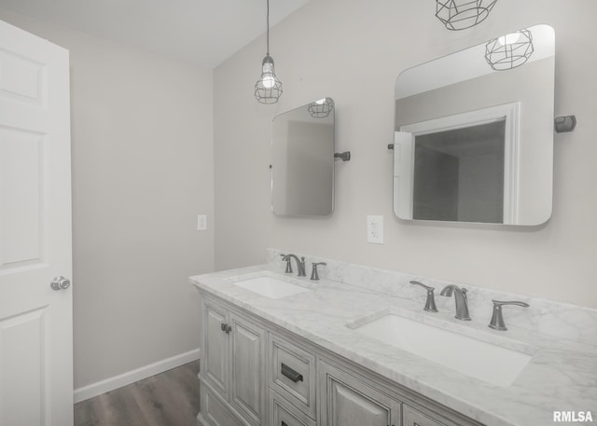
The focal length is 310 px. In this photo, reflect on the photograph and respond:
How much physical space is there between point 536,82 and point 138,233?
249cm

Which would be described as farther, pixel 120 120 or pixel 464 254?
pixel 120 120

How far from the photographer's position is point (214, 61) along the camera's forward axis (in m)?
2.58

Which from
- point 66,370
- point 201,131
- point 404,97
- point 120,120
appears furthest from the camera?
point 201,131

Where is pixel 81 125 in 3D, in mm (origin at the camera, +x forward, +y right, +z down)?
(2086, -1463, -591)

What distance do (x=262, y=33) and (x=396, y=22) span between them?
110cm

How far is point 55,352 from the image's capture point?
156cm

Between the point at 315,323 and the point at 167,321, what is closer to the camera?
the point at 315,323

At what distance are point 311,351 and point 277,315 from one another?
18 centimetres

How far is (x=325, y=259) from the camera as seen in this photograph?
1770mm

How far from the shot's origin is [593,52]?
0.95 m

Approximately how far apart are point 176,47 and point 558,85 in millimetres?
2357

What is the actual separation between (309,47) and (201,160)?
135cm

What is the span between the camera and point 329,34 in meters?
1.73

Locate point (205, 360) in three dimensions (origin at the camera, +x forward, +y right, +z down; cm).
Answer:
(173, -52, 82)

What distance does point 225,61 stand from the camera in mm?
2584

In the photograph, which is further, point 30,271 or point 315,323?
point 30,271

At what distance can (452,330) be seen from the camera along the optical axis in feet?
3.60

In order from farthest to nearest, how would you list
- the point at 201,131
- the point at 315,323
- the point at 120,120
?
1. the point at 201,131
2. the point at 120,120
3. the point at 315,323

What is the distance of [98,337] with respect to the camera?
7.20 feet

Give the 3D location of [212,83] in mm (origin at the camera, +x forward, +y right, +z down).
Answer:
(2750, -767, -1153)

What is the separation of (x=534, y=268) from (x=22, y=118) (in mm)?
2216

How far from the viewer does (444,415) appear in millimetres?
726
